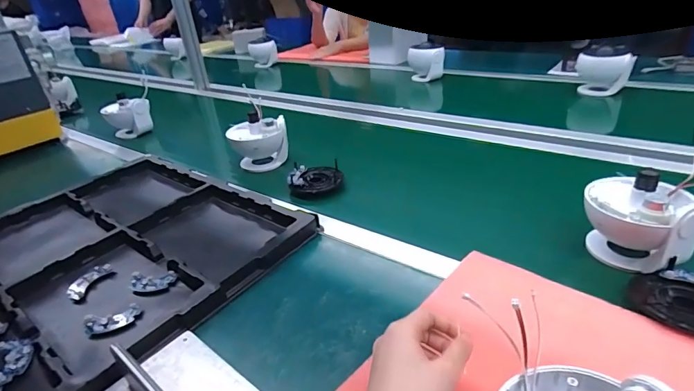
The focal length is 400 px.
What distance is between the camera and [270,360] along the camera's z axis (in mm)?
424

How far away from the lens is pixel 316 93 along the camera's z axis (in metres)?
1.902

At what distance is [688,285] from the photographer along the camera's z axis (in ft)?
1.441

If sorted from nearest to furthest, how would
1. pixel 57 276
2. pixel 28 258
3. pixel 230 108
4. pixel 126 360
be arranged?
pixel 126 360 → pixel 57 276 → pixel 28 258 → pixel 230 108

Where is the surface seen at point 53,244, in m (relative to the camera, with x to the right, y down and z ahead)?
(-0.492, 0.082, 0.679)

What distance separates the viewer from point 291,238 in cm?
58.0

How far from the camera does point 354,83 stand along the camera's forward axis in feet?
6.999

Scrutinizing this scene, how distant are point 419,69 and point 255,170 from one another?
0.724 metres

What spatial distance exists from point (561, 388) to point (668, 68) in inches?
50.75

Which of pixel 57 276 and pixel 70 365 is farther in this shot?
pixel 57 276

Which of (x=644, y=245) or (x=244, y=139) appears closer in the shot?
(x=644, y=245)

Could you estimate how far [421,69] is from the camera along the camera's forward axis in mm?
1315

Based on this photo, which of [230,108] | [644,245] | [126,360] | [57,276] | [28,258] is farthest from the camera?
[230,108]

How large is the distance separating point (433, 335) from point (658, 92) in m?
1.170

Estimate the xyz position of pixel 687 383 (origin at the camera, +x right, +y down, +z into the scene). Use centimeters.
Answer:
(30.8, 17.0, 36.6)

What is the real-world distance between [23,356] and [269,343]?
27.8cm

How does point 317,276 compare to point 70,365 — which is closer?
point 70,365

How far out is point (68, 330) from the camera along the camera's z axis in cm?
49.8

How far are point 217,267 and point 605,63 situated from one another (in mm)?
1062

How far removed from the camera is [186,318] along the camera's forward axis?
466 millimetres

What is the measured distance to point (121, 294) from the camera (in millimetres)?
551

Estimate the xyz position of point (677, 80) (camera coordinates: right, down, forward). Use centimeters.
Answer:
(93.3, -32.6, 114.4)

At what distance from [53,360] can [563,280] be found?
2.156 feet
